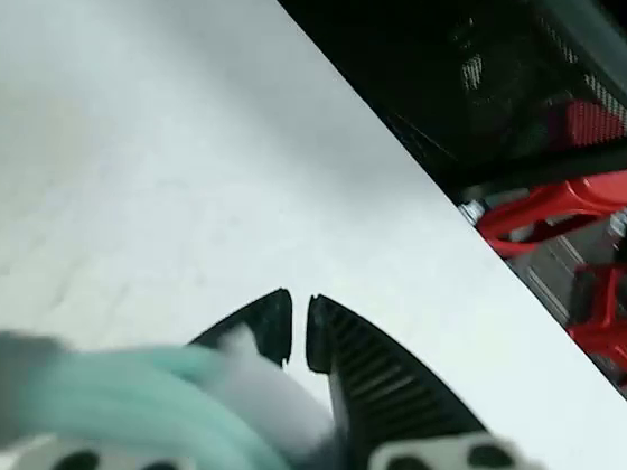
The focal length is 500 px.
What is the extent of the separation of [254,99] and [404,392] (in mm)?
366

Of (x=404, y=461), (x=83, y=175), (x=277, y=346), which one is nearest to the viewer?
(x=404, y=461)

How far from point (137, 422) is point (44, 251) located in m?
0.280

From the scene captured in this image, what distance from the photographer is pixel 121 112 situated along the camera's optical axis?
37.0cm

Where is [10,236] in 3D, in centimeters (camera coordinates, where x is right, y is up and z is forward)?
(-18.6, -0.1, 31.7)

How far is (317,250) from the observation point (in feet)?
1.397

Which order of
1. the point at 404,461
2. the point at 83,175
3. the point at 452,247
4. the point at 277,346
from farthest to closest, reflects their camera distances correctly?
the point at 452,247 > the point at 83,175 > the point at 277,346 > the point at 404,461

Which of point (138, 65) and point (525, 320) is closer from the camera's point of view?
point (138, 65)

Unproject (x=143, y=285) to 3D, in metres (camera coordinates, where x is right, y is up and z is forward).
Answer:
(-0.115, -0.035, 0.348)

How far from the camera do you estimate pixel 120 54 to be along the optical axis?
379 millimetres

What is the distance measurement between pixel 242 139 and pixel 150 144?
74 millimetres

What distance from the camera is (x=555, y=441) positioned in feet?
1.672

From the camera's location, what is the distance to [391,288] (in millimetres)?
455

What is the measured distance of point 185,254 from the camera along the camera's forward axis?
369 mm

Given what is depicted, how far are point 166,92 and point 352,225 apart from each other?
0.620ft

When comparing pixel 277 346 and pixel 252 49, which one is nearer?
pixel 277 346

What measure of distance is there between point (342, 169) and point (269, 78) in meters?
0.102

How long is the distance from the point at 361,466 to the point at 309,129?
1.283 feet

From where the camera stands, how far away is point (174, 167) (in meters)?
0.380

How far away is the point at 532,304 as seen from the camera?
546 millimetres

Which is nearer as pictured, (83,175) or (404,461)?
(404,461)

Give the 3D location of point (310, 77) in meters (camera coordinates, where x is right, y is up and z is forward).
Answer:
(-0.003, 0.145, 0.464)

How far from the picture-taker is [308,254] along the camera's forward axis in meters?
0.420
